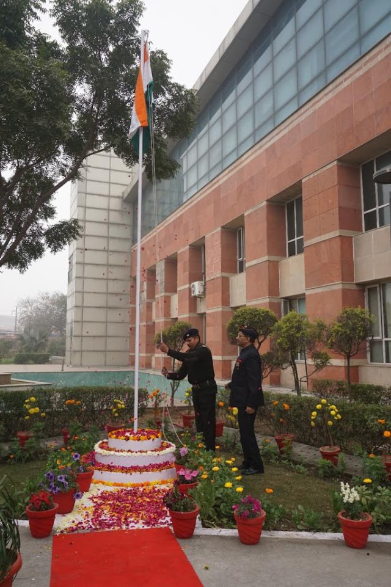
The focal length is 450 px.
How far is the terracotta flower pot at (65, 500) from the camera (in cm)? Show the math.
Opposite edges: (64, 491), (64, 514)
Actual span: about 24.1 cm
Span in pixels = 514 - 491 = 23 px
Distance = focal length * actual span / span in pixels = 450 * 24.1 / 23 = 471.5 cm
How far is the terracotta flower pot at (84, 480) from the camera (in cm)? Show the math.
Opposite edges: (87, 467), (81, 493)
Actual span: about 31.4 cm
Span in pixels = sqrt((87 - 81)^2 + (493 - 467)^2) = 27 px
Distance = focal length * actual span / span in pixels = 450 * 31.4 / 27 = 523.3 cm
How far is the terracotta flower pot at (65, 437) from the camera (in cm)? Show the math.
Opposite edges: (64, 427), (67, 444)
Actual span: about 30.8 cm
Span in pixels = sqrt((67 - 64)^2 + (444 - 427)^2) = 17 px
Distance = focal length * actual span / span in pixels = 450 * 30.8 / 17 = 815.3 cm
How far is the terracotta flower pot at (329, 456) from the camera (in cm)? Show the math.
Opposite edges: (319, 450), (340, 450)
Actual span: about 31.3 cm
Span in pixels = 340 - 319 = 21 px
Distance = focal length * actual span / span in pixels = 450 * 31.3 / 21 = 670.7 cm
